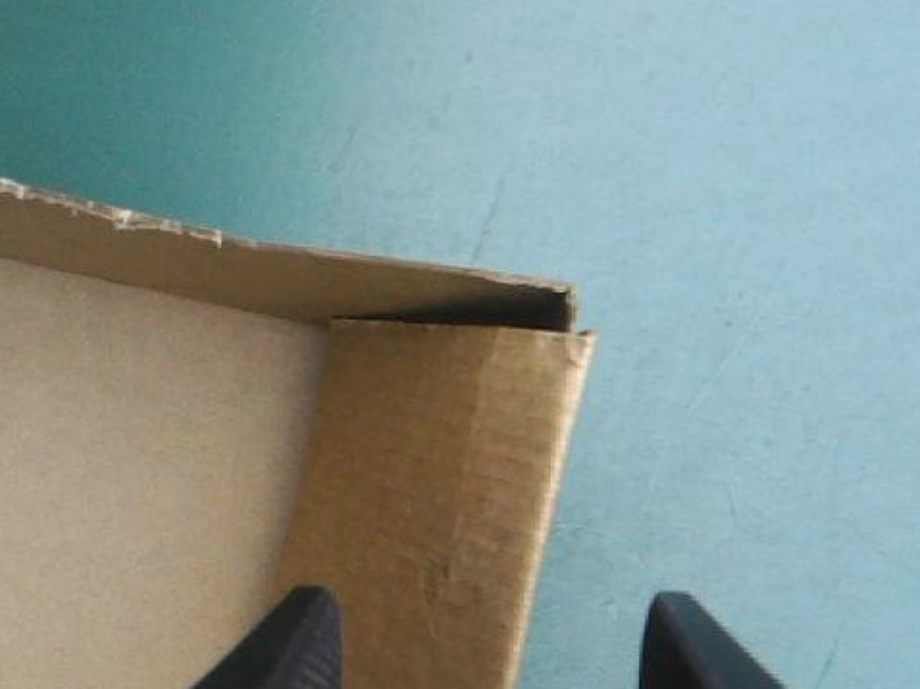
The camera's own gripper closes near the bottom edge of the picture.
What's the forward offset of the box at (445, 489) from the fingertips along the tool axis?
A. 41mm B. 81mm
B
